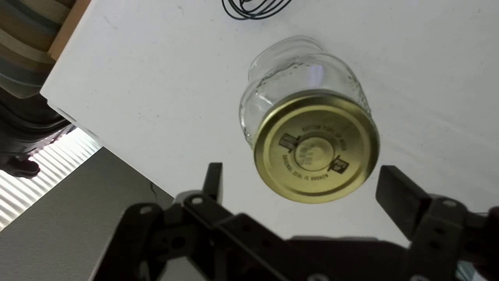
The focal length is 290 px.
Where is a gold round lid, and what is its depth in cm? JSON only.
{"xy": [316, 146], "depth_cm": 14.8}
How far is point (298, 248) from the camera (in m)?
0.087
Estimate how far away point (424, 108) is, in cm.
31.6
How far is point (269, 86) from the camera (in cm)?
17.9
